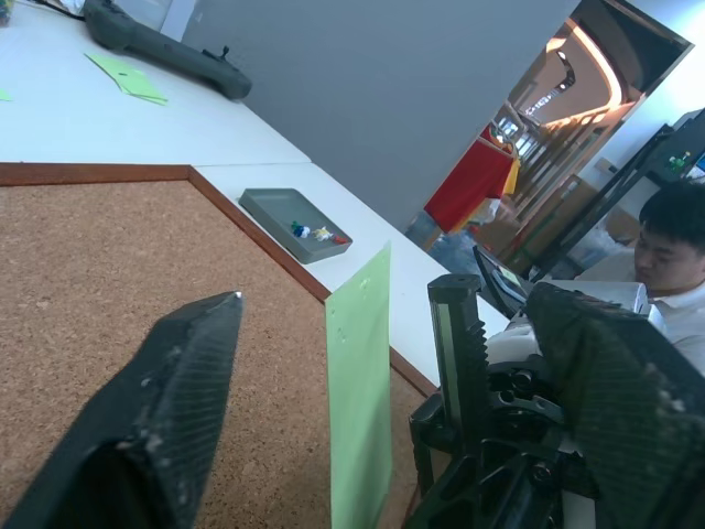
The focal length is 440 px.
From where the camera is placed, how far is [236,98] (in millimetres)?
668

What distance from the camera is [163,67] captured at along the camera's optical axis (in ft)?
1.953

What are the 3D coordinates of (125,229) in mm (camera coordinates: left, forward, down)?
(131, 251, -22)

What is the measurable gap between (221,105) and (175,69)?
0.077 metres

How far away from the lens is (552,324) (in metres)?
0.090

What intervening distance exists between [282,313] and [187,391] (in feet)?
0.694

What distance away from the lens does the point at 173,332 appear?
0.074m

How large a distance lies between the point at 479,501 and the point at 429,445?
1.08 inches

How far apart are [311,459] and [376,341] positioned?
0.106 m

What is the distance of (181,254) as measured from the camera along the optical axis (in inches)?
10.40

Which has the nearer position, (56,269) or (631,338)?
(631,338)

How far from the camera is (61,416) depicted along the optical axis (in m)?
0.152

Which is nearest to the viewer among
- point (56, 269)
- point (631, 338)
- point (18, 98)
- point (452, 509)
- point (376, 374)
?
point (631, 338)

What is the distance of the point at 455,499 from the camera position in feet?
0.327

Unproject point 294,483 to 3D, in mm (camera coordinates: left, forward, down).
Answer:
(24, 186, 93)

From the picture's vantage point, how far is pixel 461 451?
11.5 centimetres

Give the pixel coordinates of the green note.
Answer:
(358, 386)

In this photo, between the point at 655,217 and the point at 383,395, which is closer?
the point at 383,395
